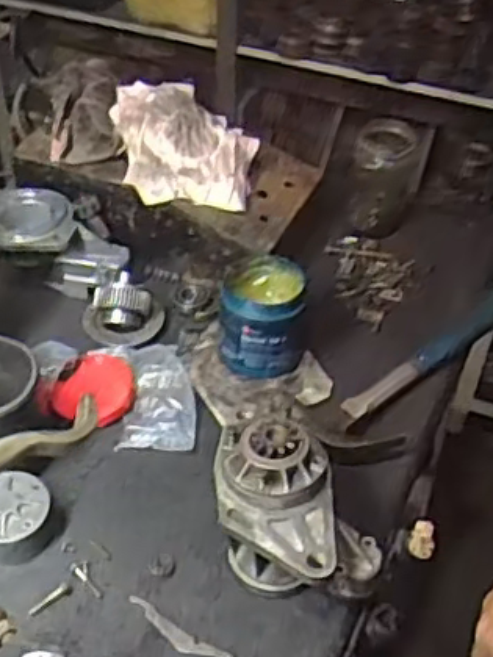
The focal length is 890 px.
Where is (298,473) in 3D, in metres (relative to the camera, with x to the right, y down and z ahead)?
(0.043, 0.123, 0.748)

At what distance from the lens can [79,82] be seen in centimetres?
108.9

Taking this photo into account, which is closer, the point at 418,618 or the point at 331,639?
the point at 331,639

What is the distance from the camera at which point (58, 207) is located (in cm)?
105.3

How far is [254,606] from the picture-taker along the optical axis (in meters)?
0.784

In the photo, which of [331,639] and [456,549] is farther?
[456,549]

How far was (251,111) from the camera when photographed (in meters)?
2.050

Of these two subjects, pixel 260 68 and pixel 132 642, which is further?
pixel 260 68

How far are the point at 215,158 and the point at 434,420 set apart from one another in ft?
1.262

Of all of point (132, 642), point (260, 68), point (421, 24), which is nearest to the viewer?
point (132, 642)

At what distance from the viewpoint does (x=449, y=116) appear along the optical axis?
5.979 feet

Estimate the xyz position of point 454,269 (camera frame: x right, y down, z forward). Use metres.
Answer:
(0.254, -0.070, 1.119)

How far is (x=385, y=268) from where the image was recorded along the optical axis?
43.89 inches

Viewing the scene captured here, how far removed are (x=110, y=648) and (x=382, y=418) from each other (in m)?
0.358

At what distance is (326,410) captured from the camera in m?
0.925

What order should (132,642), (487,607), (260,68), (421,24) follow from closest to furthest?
1. (487,607)
2. (132,642)
3. (421,24)
4. (260,68)

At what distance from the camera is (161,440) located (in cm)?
90.1

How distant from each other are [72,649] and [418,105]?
142.7 cm

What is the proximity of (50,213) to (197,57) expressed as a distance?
1.105 meters

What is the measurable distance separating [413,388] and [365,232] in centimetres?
26.6

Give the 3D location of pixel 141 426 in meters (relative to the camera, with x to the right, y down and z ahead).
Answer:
(-0.109, 0.102, 0.913)

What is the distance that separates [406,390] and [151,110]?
43.6 centimetres

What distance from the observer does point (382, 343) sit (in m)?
1.029
